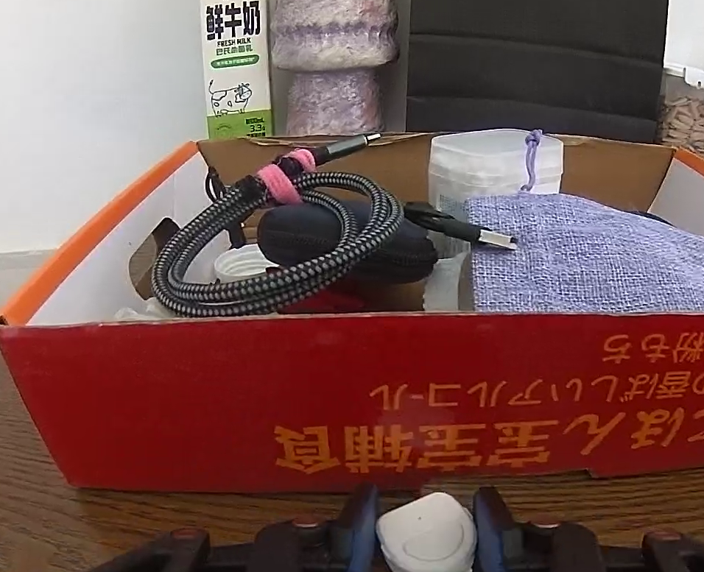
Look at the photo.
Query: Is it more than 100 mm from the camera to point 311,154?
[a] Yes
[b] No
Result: a
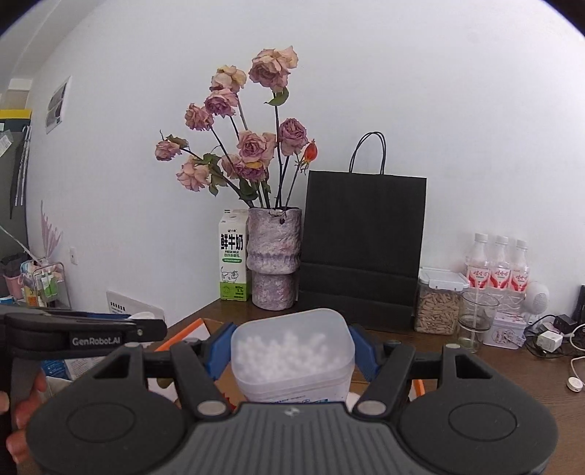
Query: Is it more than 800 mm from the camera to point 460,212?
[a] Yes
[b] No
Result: b
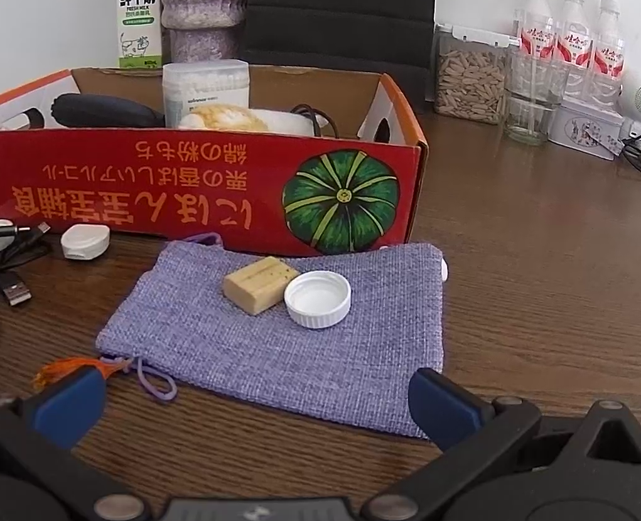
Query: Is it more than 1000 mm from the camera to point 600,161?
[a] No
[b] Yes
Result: a
